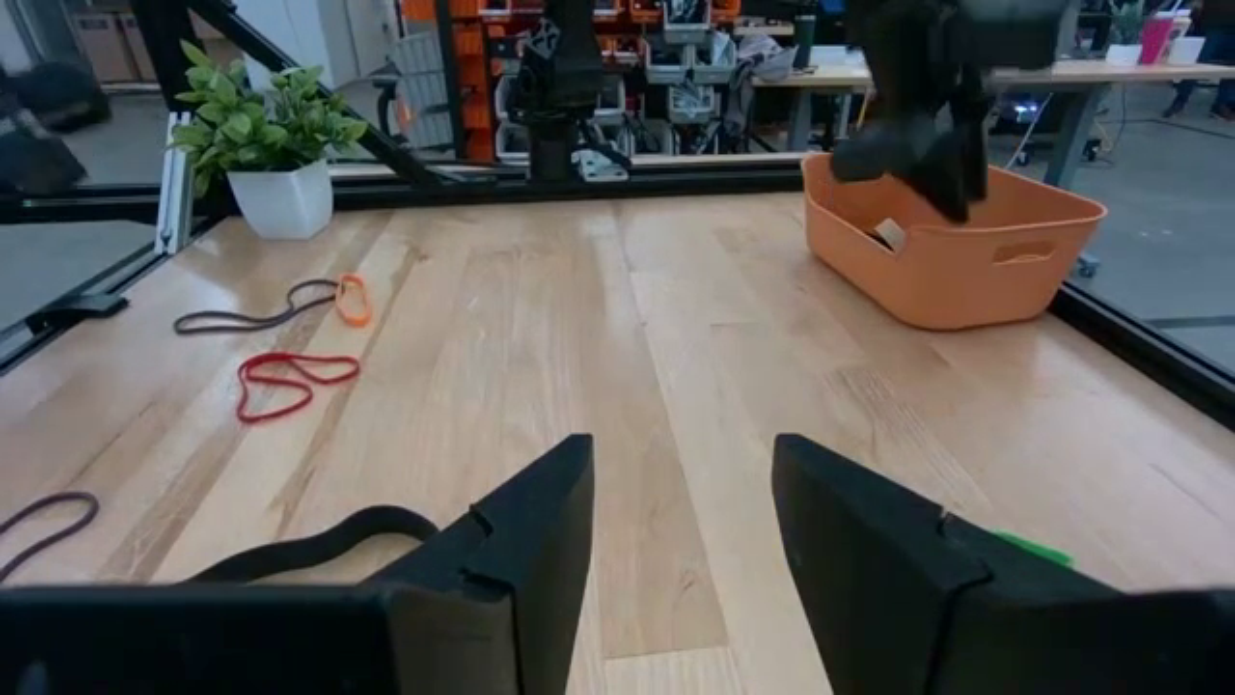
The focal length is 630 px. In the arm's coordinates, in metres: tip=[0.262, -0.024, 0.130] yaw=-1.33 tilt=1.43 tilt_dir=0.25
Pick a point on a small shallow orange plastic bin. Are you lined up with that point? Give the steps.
Small shallow orange plastic bin: pixel (975, 273)
Spot straight below the gripper: below the picture
Error right in the picture ~ 0.213 m
Error up in the picture ~ 0.289 m
Picture right, in the arm's axes = (cos(yaw), sin(yaw)) = (cos(-1.33), sin(-1.33)) = (0.238, -0.971)
Picture up, in the arm's axes = (-sin(yaw), cos(yaw)) = (0.971, 0.238)
Move = error right * picture right + error up * picture up = 0.213 * (0.238, -0.971) + 0.289 * (0.971, 0.238) = (0.331, -0.138) m
New position = tip + move = (0.262, -0.024) + (0.331, -0.138) = (0.593, -0.162) m
Length of the move = sqrt(0.331**2 + (-0.138)**2) = 0.359 m
Lined up (within 0.02 m)? 0.359 >= 0.02, so no
